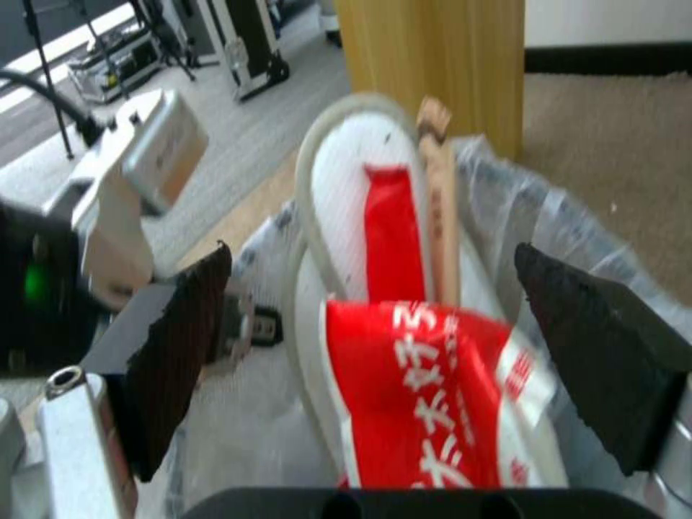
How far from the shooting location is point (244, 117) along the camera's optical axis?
1.295 meters

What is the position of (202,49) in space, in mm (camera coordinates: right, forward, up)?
(-819, 2003, 897)

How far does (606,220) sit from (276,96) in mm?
1130

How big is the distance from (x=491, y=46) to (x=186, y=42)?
2.079m

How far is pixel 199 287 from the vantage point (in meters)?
0.101

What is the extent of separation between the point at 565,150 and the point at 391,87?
46.6cm

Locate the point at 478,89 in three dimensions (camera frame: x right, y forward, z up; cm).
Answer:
(18.1, 47.6, 17.3)

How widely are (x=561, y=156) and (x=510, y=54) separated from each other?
20.3 centimetres

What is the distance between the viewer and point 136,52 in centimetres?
235.4

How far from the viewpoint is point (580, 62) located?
0.759 m

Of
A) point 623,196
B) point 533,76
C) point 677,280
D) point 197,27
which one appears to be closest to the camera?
point 677,280

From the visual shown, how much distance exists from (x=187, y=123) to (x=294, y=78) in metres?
1.357

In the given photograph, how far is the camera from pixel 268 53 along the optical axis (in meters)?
1.361

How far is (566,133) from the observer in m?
0.668

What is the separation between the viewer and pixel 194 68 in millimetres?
2079

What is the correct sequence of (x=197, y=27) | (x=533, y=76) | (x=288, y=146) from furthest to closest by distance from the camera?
(x=197, y=27), (x=288, y=146), (x=533, y=76)

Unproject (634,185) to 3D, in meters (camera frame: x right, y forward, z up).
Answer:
(0.452, 0.541, 0.084)

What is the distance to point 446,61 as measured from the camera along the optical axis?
403 millimetres

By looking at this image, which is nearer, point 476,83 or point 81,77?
point 476,83

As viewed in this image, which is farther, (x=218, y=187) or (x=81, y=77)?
(x=81, y=77)

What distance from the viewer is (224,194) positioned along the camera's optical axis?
0.958 meters

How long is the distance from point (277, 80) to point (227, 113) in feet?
0.726
